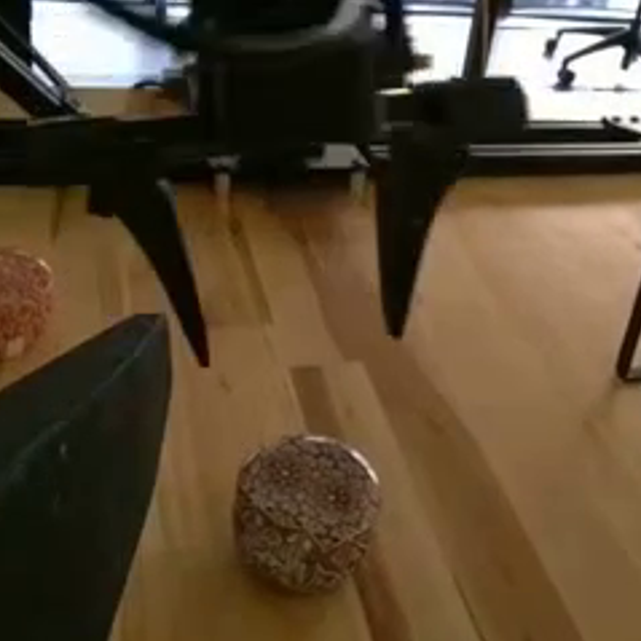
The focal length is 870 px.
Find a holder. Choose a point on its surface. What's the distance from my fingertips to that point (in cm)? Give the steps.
Where the fingertips would meet: pixel (428, 344), depth ~ 10.9 cm
Holder: pixel (307, 508), depth ~ 35.6 cm
Forward = object depth - fingertip depth = 35.6 - 10.9 = 24.7 cm
Right of the fingertips ~ -2.6 cm
Down from the fingertips ~ 11.0 cm
Straight-line distance = sqrt(forward**2 + right**2 + down**2) = sqrt(24.7**2 + (-2.6)**2 + 11.0**2) = 27.2 cm
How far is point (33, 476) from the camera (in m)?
0.069
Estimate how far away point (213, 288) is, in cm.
55.3
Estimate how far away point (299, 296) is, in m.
0.555
